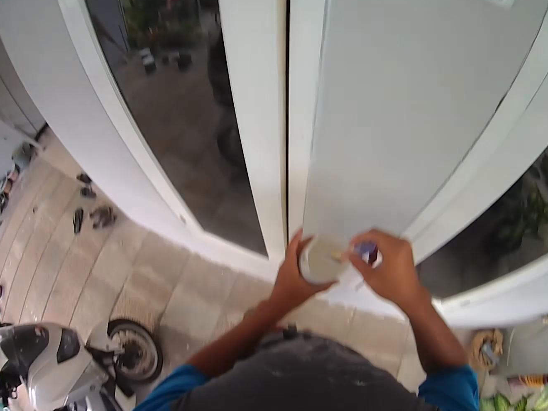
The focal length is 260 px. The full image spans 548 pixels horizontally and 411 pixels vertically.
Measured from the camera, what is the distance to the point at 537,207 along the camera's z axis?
105.9 cm

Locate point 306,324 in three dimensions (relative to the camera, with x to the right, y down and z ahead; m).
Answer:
(0.186, 0.743, 1.464)

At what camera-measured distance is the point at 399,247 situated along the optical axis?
1.011ft

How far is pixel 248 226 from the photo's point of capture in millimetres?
1792

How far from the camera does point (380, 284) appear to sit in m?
0.325

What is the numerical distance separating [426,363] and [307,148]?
0.468 m

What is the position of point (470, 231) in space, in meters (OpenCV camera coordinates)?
(1.366, 0.213, 1.400)

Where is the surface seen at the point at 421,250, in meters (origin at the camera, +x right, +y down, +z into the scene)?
(0.415, 0.134, 0.631)

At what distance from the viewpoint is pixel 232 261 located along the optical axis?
65.44 inches

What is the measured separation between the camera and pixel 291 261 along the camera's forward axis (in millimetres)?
457

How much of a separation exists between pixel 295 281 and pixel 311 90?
0.324m

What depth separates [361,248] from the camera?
1.130ft

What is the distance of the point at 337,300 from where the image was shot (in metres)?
1.538

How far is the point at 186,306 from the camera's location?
5.097 feet
